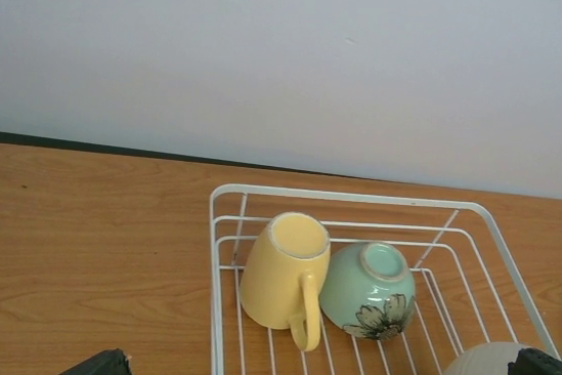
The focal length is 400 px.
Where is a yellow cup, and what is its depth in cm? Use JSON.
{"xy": [287, 265], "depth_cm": 34.6}
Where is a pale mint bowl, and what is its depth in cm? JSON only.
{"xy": [369, 289], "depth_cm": 41.3}
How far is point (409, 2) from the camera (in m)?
0.405
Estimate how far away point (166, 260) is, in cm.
42.9
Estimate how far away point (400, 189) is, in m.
0.611
